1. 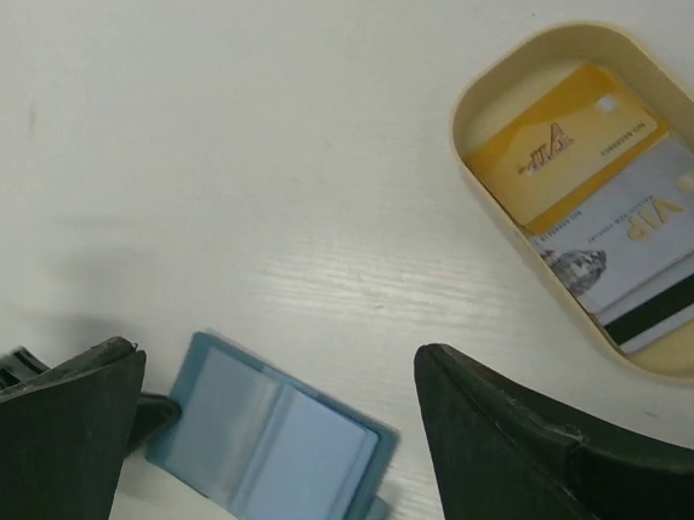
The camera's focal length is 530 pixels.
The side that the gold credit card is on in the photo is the right.
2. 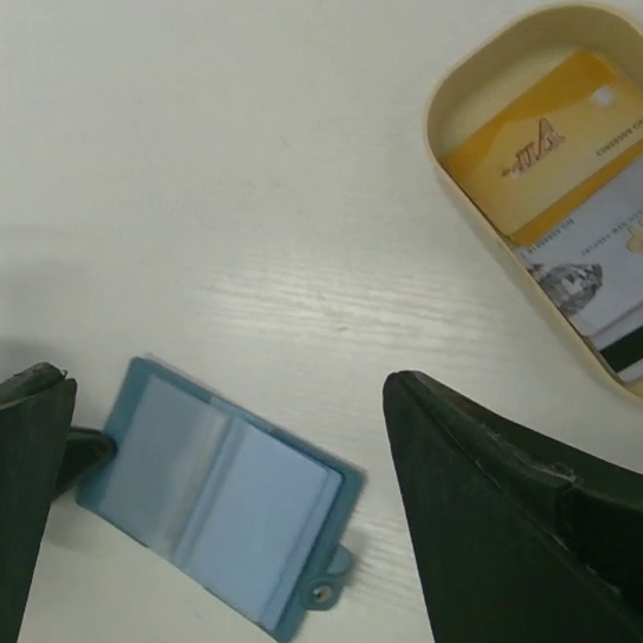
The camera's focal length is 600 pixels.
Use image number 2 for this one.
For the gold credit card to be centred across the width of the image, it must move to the left.
